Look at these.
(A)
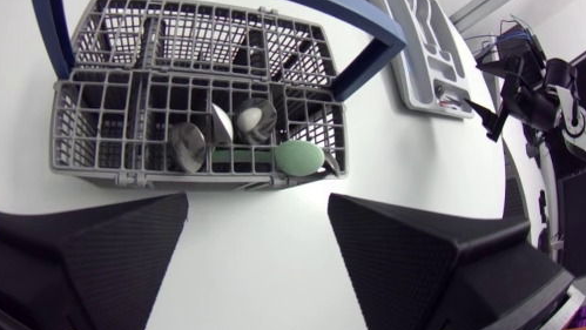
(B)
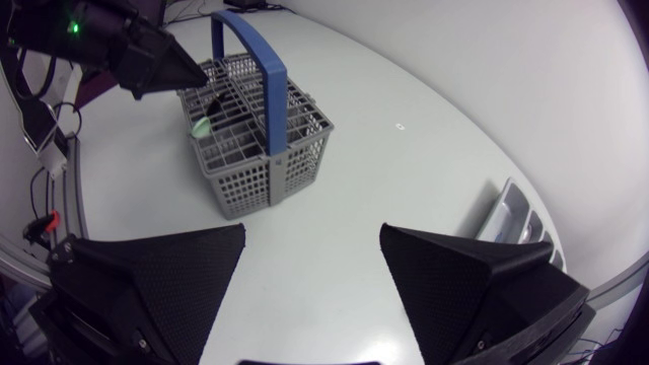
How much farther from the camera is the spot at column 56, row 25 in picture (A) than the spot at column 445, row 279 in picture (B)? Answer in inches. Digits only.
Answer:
1.0
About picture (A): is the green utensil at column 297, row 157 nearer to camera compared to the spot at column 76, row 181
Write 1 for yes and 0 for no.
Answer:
1
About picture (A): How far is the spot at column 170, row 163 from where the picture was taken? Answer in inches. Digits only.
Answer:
6.1
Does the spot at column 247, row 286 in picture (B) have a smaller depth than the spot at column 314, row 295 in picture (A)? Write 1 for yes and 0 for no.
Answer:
1
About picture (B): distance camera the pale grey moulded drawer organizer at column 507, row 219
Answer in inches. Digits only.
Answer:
14.2
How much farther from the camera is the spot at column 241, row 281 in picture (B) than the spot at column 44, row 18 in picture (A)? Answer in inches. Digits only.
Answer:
7.1
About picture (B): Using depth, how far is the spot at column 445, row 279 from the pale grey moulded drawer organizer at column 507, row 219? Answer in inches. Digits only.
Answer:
19.1
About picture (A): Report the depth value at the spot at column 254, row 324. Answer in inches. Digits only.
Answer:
10.5
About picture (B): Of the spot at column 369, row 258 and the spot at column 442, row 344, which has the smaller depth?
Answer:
spot at column 442, row 344
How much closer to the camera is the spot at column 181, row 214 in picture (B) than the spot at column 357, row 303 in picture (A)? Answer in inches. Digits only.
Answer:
1.8
